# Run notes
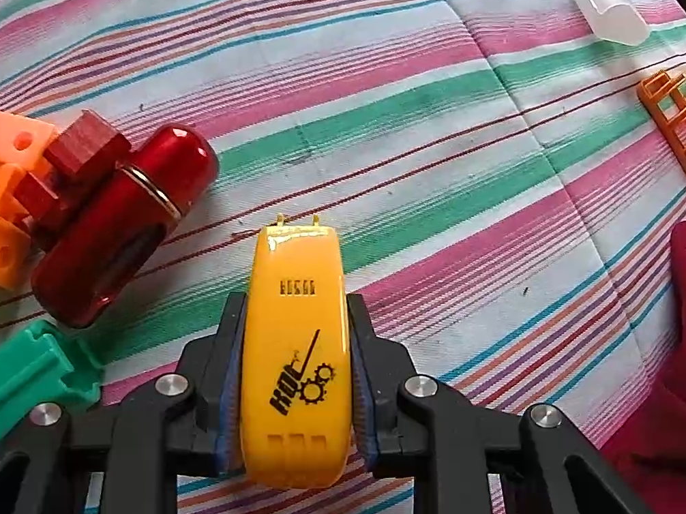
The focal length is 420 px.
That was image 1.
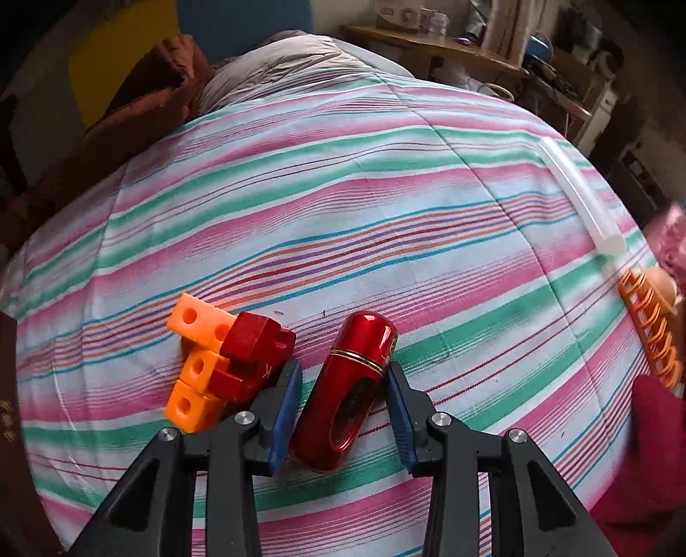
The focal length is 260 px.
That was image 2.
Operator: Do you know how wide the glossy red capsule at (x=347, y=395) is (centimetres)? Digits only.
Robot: 2.4
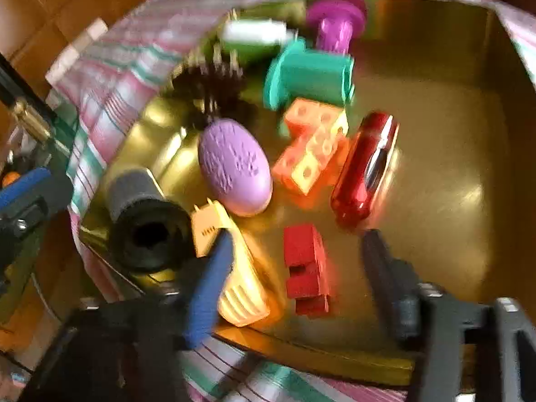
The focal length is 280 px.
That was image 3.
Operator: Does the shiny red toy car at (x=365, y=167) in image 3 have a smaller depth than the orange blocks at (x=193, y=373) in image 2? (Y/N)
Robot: N
